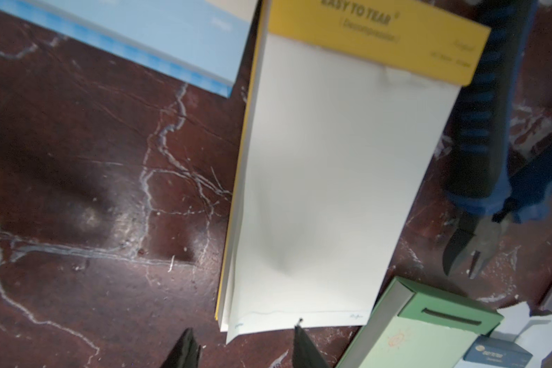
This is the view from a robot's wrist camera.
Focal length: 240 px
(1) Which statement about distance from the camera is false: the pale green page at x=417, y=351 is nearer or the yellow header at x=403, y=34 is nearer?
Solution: the pale green page is nearer
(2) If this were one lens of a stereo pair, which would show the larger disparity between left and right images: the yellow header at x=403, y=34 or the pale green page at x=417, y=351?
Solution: the yellow header
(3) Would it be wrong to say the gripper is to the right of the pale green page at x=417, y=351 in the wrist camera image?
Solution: yes
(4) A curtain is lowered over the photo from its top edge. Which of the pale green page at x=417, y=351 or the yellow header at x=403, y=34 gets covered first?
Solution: the yellow header
